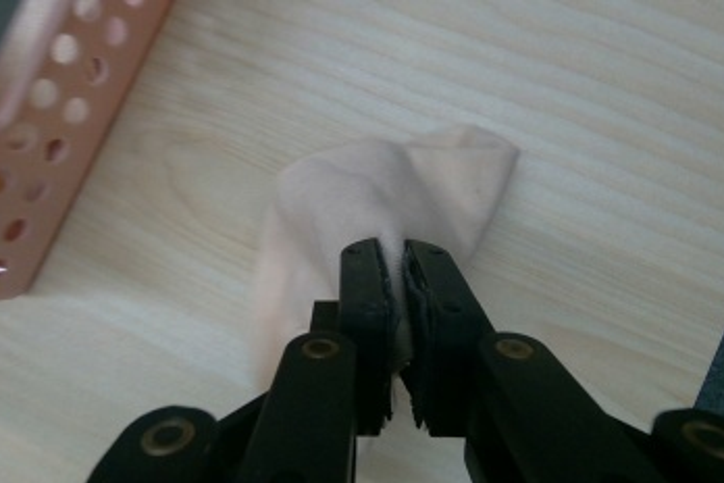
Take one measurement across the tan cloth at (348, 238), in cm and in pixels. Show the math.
True size ≈ 10.7 cm
Edge pixels: (254, 287), (517, 152)
Apparent size = √((517 - 254)² + (287 - 152)²) = 296 px
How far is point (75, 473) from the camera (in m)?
0.17
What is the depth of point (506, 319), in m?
0.16
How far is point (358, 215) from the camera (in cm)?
12.9
